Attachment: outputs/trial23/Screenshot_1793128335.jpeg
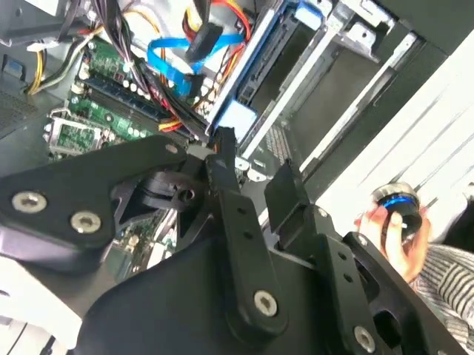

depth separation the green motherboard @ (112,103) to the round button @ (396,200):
2.6 inches
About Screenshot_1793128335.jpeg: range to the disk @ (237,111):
8.3 inches
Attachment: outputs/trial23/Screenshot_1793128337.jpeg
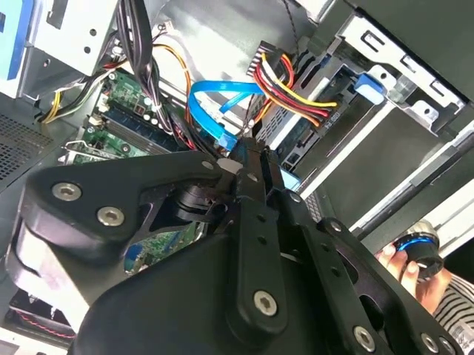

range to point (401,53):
5.6 inches
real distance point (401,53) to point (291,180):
3.7 inches
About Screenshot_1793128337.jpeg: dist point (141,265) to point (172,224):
14.2 inches
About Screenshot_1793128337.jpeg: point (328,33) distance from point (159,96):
6.0 inches
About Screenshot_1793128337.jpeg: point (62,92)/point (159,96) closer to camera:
point (159,96)
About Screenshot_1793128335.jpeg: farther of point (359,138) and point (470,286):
point (470,286)
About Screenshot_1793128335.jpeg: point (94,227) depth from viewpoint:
2.5 inches
